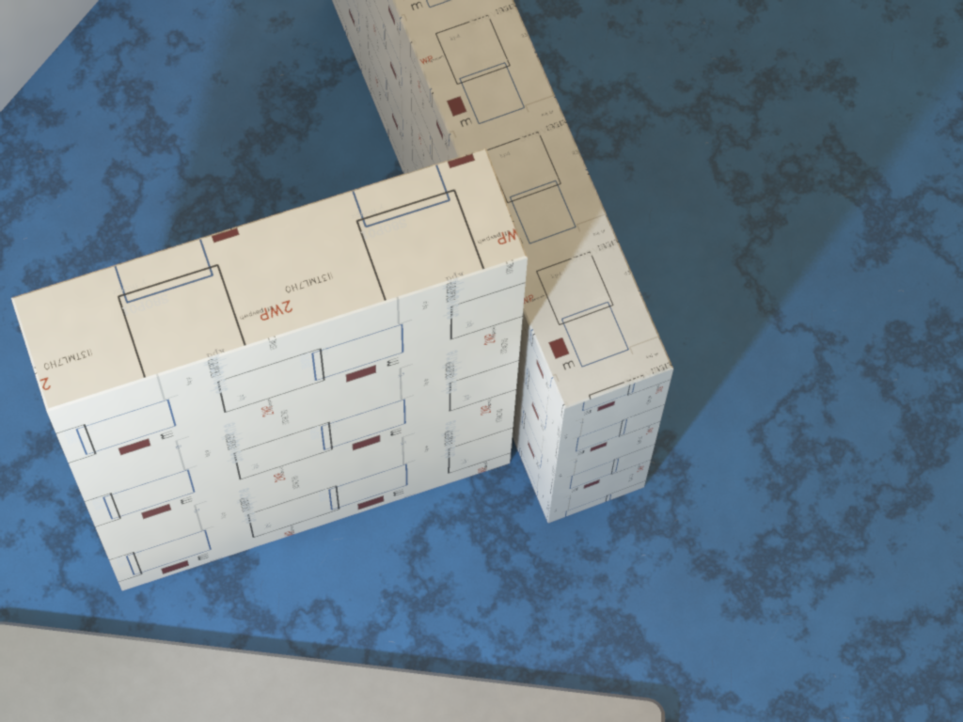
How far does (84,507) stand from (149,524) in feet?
0.364

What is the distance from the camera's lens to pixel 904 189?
58.73 inches

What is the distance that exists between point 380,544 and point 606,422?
0.580 ft

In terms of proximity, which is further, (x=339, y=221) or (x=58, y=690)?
(x=58, y=690)

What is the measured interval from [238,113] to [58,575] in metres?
0.261

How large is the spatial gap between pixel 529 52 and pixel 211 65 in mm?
259

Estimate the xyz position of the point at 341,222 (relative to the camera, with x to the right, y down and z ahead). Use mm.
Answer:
(-57, -56, 1168)

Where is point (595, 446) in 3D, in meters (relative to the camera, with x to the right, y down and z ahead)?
(0.053, 0.039, 1.331)

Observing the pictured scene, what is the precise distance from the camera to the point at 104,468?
123.1 cm

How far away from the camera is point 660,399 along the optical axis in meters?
1.299

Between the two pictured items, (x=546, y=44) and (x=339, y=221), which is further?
(x=546, y=44)

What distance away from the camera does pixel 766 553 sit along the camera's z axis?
4.686 feet

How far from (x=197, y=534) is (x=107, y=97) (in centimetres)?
26.3

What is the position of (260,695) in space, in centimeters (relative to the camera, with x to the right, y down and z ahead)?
(-10.6, 16.1, 138.9)

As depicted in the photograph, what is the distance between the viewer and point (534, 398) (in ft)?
4.352

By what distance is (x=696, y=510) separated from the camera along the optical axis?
143.5 cm

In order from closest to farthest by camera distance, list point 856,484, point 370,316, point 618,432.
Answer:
point 370,316 < point 618,432 < point 856,484

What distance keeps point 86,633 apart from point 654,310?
328 millimetres

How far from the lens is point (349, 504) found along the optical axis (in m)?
1.411

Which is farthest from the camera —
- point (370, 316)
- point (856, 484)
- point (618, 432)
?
point (856, 484)

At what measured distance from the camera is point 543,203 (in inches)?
50.54

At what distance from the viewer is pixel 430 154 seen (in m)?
1.373

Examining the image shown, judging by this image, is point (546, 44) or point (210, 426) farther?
point (546, 44)
